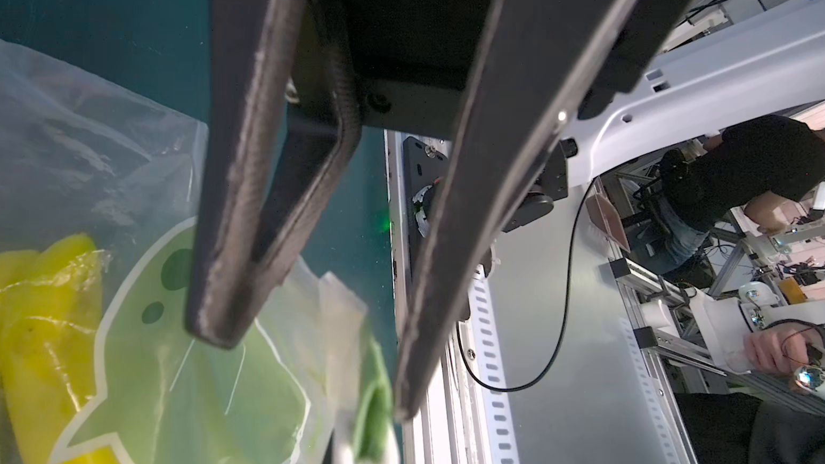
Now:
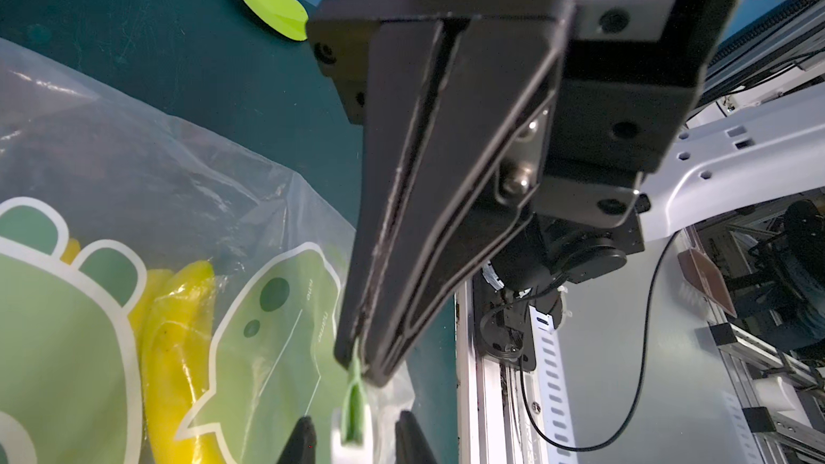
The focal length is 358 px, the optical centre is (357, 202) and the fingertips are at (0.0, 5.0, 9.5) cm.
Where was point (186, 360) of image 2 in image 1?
[61, 363]
